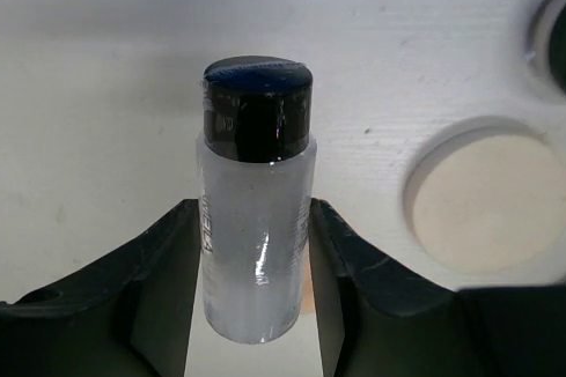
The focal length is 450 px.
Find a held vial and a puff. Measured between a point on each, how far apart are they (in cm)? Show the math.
Held vial: at (257, 234), depth ≈ 12.6 cm
Puff: at (491, 200), depth ≈ 25.4 cm
Offset across the image ≈ 12.8 cm
Depth offset = 25.4 - 12.6 = 12.8 cm
Straight-line distance = sqrt(offset across the image^2 + depth offset^2) = sqrt(12.8^2 + 12.8^2) = 18.1 cm
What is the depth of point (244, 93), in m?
0.108
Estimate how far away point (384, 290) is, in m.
0.074
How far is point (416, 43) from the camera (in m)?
0.220
